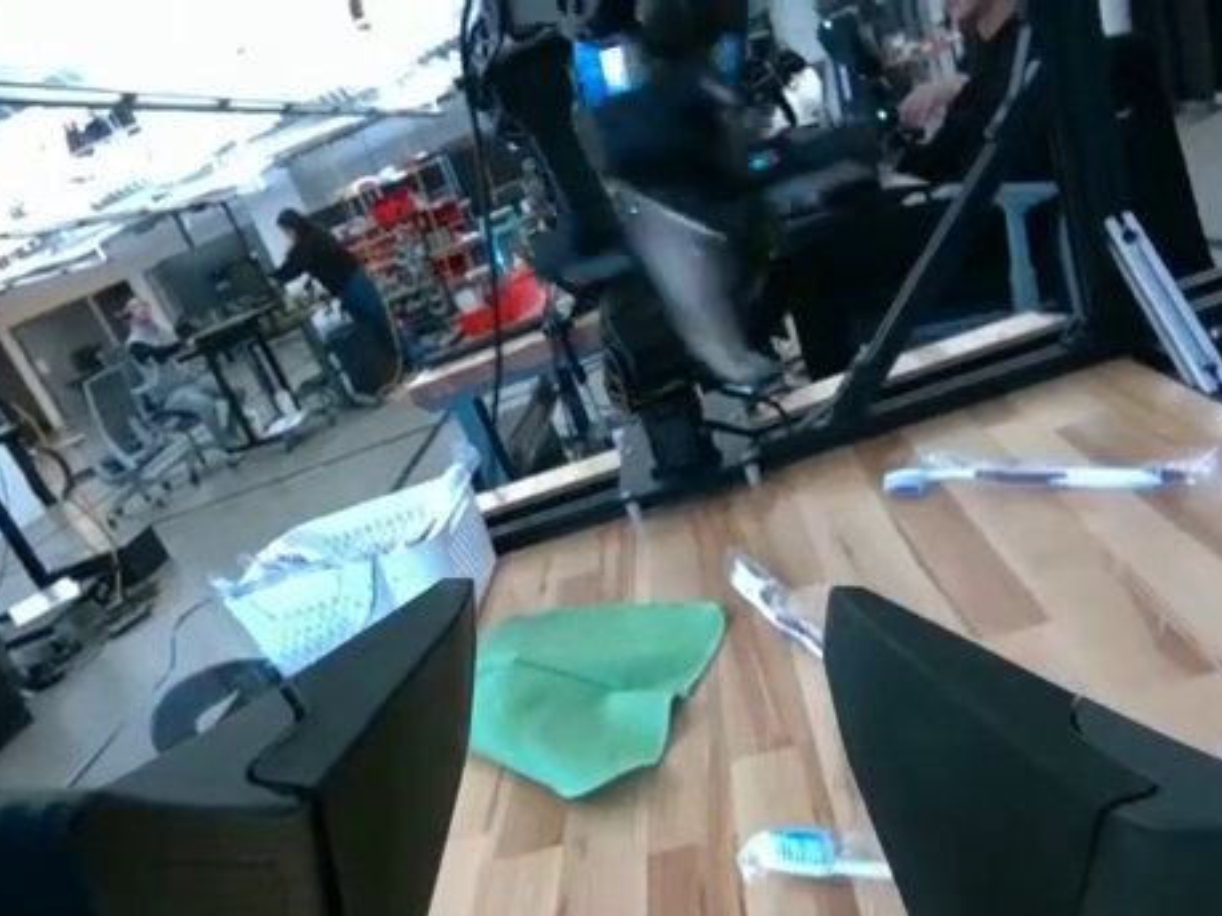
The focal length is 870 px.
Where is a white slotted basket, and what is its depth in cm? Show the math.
Position in the image: (302, 613)
Endpoints: (239, 622), (482, 526)
Size in the image = √((482 − 239)² + (622 − 526)²) = 261 px
Real size ≈ 20.4 cm
Distance = focal length × real size / size in the image = 870 × 20.4 / 261 = 68.0 cm
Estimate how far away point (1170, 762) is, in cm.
6.3
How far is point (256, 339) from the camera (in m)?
5.30
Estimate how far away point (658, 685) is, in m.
0.51
